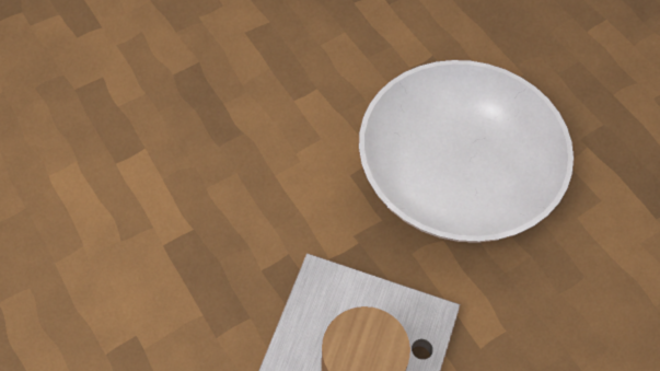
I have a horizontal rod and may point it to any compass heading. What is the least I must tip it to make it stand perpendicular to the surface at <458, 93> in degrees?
46 deg.
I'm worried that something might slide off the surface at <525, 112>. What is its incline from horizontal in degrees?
51 deg.
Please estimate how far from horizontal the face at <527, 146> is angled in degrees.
36 deg.
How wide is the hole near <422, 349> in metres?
0.012 meters.
